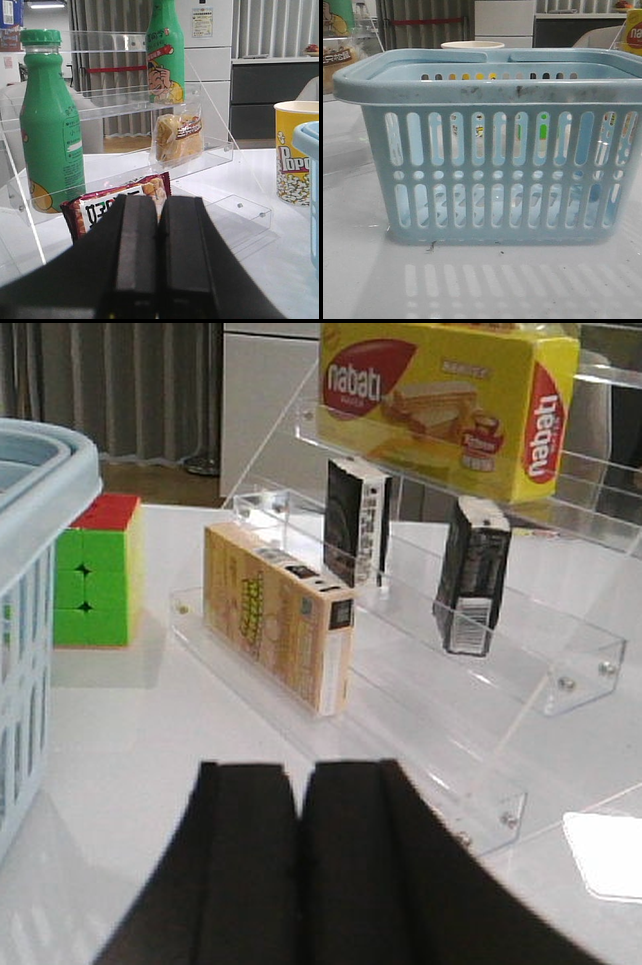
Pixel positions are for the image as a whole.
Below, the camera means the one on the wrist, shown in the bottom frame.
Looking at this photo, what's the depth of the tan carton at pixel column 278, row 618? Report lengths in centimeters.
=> Approx. 50.8 cm
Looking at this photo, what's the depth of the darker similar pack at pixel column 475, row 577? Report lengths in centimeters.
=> Approx. 41.2 cm
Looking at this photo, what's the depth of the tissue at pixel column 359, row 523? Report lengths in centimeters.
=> Approx. 48.9 cm
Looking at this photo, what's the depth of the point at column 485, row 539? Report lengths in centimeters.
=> Approx. 40.2 cm
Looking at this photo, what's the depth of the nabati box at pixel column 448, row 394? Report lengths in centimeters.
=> Approx. 47.1 cm
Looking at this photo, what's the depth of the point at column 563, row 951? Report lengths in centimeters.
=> Approx. 7.5 cm
